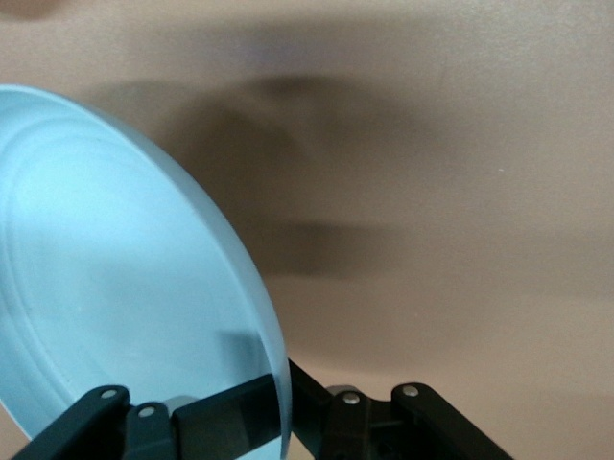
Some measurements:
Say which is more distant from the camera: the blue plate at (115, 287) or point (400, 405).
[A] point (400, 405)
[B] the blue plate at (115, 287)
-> B
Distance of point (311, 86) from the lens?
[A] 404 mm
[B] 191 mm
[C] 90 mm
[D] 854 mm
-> B
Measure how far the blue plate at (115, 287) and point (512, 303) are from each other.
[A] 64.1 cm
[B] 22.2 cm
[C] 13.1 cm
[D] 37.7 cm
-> B
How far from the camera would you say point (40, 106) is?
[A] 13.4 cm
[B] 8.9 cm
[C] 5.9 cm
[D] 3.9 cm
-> A
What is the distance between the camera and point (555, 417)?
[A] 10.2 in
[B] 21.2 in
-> A
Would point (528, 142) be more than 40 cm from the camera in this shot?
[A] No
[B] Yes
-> A
